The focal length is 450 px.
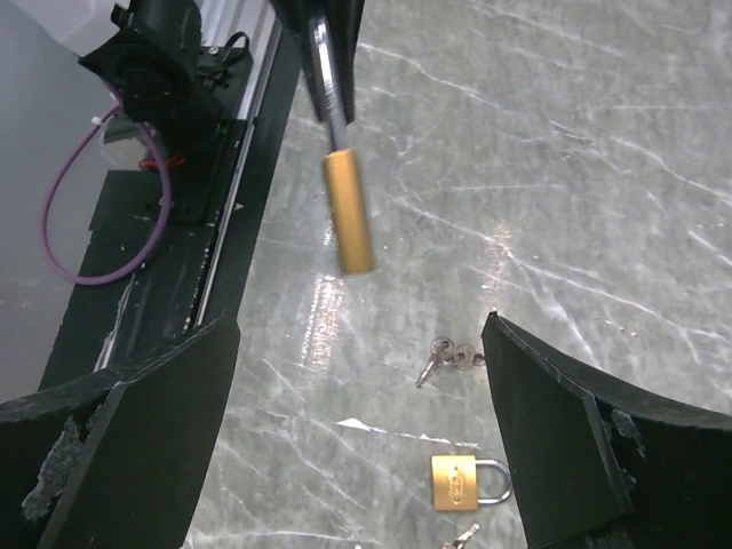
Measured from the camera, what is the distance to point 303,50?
18.1 centimetres

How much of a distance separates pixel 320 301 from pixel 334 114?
224 mm

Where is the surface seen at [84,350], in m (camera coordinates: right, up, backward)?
(-0.252, -0.068, -0.387)

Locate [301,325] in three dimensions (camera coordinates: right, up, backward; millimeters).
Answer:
(-61, -45, -378)

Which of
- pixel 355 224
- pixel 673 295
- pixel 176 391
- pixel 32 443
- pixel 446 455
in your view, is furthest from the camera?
pixel 673 295

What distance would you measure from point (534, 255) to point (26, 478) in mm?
365

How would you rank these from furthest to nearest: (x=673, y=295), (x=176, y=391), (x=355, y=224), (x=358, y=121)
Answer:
1. (x=358, y=121)
2. (x=673, y=295)
3. (x=355, y=224)
4. (x=176, y=391)

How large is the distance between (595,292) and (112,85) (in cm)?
40.9

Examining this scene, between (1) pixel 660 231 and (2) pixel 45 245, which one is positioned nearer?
(1) pixel 660 231

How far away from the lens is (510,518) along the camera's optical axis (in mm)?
317

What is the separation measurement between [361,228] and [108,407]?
0.104 meters

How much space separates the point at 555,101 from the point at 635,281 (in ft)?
0.599

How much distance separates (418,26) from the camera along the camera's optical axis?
18.25 inches

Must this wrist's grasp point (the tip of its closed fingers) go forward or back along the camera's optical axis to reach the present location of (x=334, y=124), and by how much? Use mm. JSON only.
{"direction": "forward", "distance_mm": 26}

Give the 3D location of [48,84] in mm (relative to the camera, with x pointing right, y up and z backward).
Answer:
(-359, 207, -490)

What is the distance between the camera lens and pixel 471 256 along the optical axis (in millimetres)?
381

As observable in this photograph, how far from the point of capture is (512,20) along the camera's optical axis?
0.453 meters

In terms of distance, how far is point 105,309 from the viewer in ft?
1.302

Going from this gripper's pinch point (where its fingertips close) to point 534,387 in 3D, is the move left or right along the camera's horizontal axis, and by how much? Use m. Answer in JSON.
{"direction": "right", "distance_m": 0.042}

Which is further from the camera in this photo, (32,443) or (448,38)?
(448,38)

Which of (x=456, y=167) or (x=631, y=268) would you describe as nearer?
(x=631, y=268)

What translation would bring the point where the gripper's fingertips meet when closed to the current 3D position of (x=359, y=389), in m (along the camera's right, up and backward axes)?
(-0.006, -0.075, -0.207)

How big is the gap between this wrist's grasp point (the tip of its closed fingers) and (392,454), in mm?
225

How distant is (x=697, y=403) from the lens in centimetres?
32.7

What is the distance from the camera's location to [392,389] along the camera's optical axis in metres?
0.354

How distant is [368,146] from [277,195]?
0.319ft

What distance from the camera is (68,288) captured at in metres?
0.408
